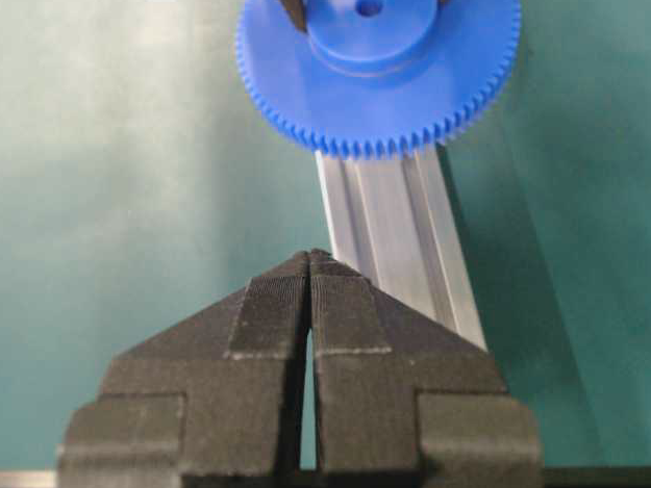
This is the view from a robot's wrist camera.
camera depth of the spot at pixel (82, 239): 36.4 cm
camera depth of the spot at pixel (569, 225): 34.3 cm
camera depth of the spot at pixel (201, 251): 35.5 cm
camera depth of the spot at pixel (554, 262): 33.6 cm
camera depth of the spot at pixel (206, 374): 8.6 cm
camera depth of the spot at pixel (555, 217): 34.5 cm
